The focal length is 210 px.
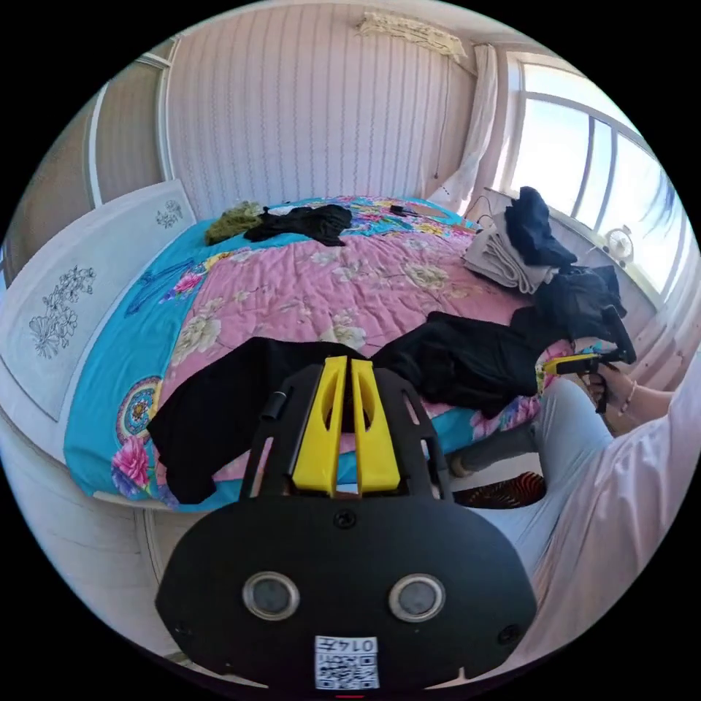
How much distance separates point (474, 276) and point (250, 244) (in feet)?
3.514

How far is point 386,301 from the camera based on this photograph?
58.7cm

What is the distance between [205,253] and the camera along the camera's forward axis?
0.888 metres

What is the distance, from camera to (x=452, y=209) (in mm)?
1820

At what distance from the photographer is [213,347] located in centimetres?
45.6

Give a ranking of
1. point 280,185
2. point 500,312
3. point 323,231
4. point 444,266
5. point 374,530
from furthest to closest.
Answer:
point 280,185 > point 323,231 > point 444,266 > point 500,312 > point 374,530

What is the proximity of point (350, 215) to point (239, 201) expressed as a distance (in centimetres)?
128.9

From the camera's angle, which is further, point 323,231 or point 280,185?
point 280,185

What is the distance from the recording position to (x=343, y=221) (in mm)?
1054

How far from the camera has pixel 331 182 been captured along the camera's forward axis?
5.238 ft

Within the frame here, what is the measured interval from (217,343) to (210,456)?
0.944 ft

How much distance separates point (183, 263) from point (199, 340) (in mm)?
785

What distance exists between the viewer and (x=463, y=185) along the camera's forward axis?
1.603 metres

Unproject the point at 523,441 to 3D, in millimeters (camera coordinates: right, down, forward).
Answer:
(538, 267, 483)

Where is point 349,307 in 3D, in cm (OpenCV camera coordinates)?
(-1.2, -13.8, 56.0)

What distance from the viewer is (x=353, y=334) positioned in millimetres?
487

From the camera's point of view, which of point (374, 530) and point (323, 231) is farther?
point (323, 231)

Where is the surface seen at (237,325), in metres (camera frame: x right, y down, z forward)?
(-0.320, -0.087, 0.511)

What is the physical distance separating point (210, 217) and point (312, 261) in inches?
70.10

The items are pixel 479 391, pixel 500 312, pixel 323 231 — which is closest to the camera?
pixel 479 391

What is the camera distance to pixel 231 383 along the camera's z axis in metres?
0.370

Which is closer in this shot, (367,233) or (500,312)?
(500,312)

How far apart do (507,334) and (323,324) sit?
504mm
